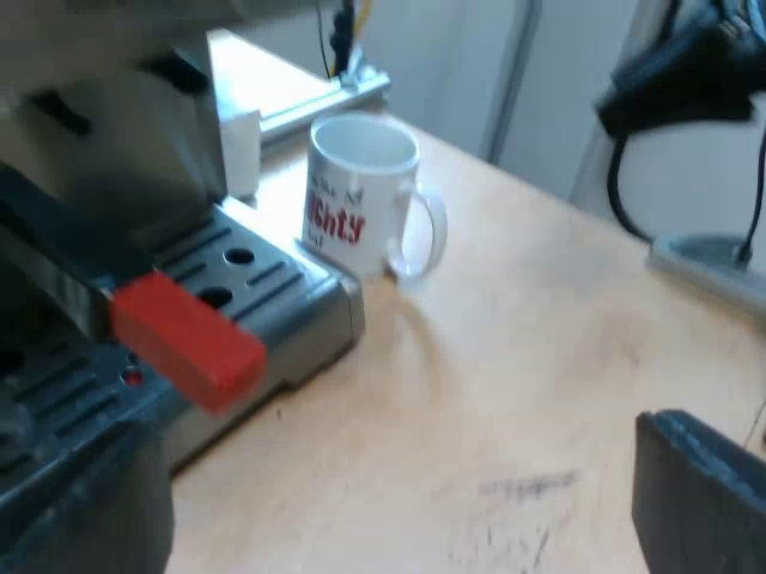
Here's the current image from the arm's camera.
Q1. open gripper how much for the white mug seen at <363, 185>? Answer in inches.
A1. It's about 3.9in across.

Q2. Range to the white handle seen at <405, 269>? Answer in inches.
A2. Around 22.2in.

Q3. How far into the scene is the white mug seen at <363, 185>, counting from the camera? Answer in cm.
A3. Looks like 50.3cm.

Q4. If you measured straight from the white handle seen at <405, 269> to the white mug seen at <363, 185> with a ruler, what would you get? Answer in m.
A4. 0.087m or so.

